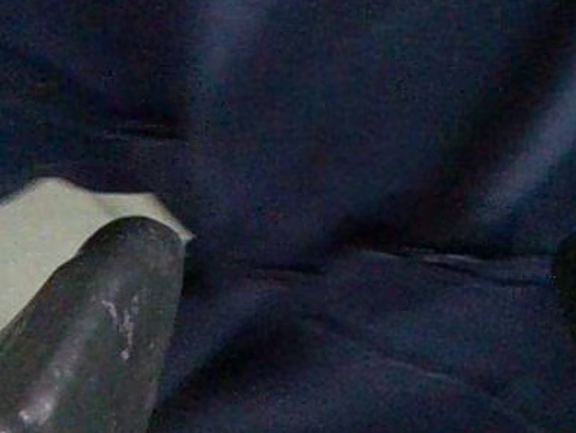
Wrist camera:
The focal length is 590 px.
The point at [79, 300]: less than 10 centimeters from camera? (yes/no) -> yes
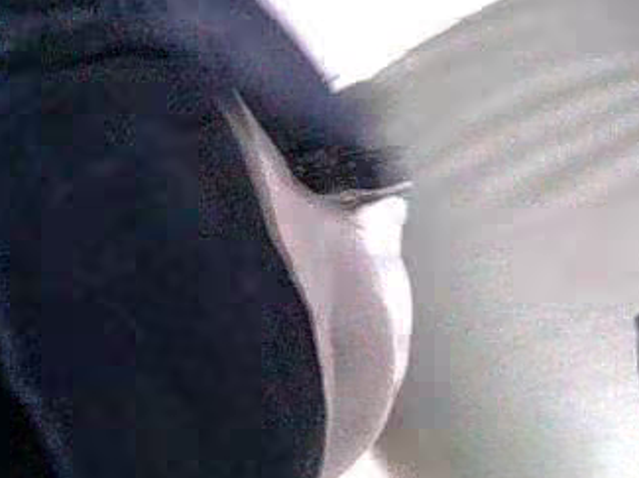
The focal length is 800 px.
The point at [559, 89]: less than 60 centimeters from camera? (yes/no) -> yes
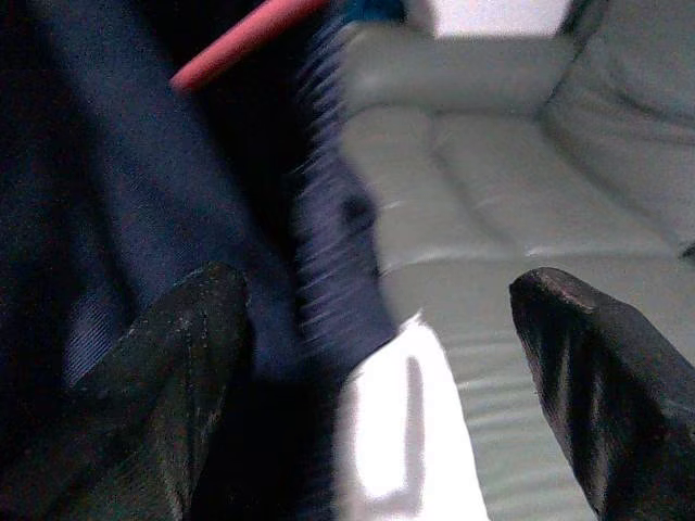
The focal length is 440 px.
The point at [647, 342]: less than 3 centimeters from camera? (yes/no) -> no
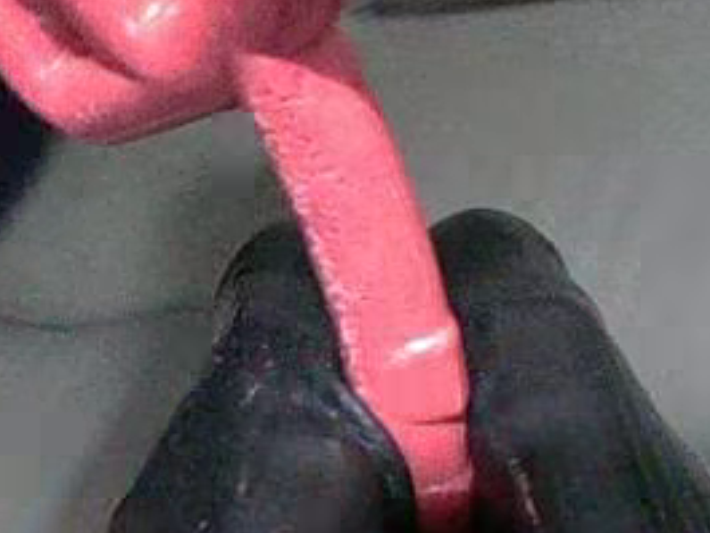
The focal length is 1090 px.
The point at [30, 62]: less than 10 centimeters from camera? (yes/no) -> yes
